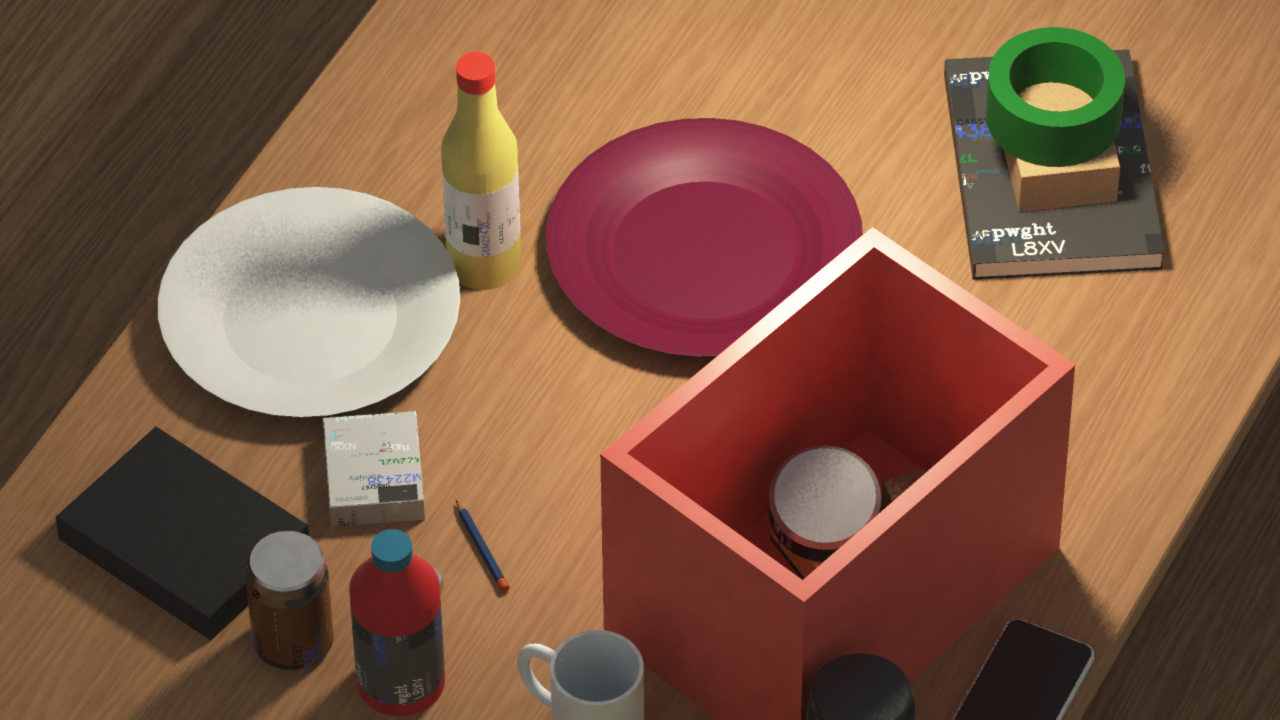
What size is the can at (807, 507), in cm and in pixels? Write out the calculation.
Real span ≈ 8.9 cm
Endpoints: (776, 535), (862, 460)
Span in the image = √((862 - 776)² + (535 - 460)²) = 114 px
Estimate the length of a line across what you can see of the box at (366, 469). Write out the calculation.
Real span ≈ 7.2 cm
Endpoints: (327, 472), (420, 465)
Span in the image = √((420 - 327)² + (472 - 465)²) = 93 px
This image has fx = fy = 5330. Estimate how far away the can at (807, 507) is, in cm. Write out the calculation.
Distance from the camera = focal length × real span / span in the image = 5330 × 8.9 / 114 = 416.1 cm
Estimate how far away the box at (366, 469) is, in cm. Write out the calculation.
Distance from the camera = focal length × real span / span in the image = 5330 × 7.2 / 93 = 412.6 cm
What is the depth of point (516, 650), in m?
4.05
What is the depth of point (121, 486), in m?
4.12
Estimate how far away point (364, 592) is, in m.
3.93
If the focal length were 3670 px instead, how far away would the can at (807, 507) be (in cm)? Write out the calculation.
Distance from the camera = focal length × real span / span in the image = 3670 × 8.9 / 114 = 286.5 cm
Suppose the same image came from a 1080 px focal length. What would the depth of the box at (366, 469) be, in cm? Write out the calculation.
Distance from the camera = focal length × real span / span in the image = 1080 × 7.2 / 93 = 83.6 cm
